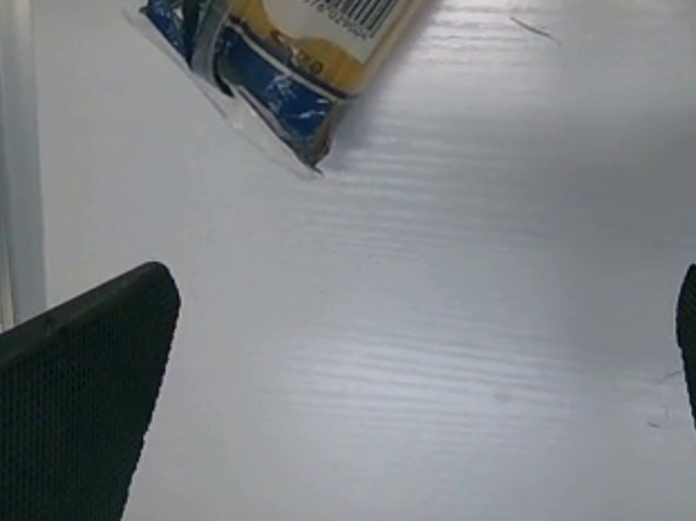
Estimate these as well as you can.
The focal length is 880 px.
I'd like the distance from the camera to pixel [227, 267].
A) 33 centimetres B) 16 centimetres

A) 33 centimetres

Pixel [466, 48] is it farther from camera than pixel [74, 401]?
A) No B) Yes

B) Yes

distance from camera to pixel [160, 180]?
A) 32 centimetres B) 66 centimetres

A) 32 centimetres

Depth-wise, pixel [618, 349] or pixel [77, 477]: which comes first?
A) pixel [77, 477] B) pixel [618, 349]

A) pixel [77, 477]

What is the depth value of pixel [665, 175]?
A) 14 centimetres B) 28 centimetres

B) 28 centimetres

